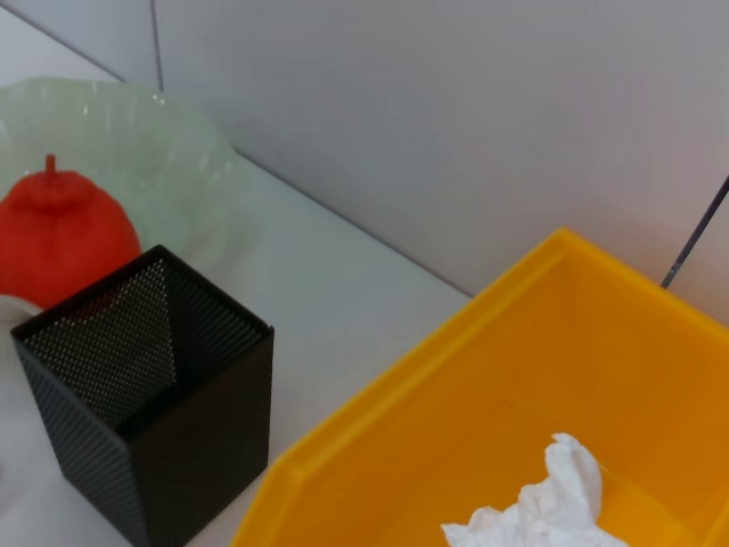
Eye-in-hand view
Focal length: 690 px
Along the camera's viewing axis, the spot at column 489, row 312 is 11.5 in out.
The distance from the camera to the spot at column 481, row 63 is 14.0 in.
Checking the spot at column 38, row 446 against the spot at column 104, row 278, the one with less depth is the spot at column 104, row 278.
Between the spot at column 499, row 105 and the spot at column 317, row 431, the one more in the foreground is the spot at column 317, row 431.
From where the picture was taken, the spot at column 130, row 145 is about 19.2 in away.
